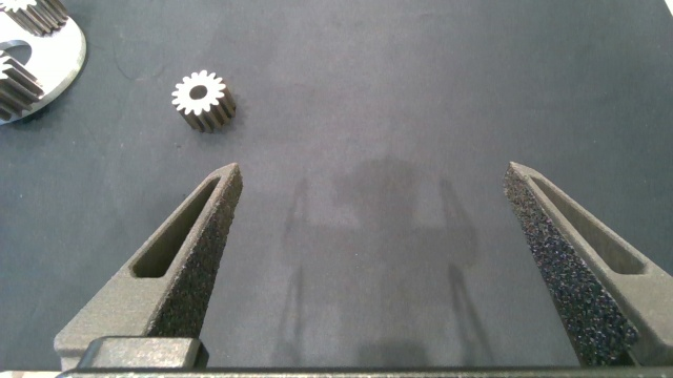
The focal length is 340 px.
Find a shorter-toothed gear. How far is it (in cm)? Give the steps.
Location: (204, 104)
Edge pixels: (187, 77), (222, 126)
Size in the image = √((222 − 187)² + (126 − 77)²) = 60 px
Actual size ≈ 4.6 cm
Distance = focal length × actual size ÷ size in the image = 340 × 4.6 ÷ 60 = 26.1 cm
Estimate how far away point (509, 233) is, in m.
0.229
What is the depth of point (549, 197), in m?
0.106
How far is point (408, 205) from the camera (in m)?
0.242
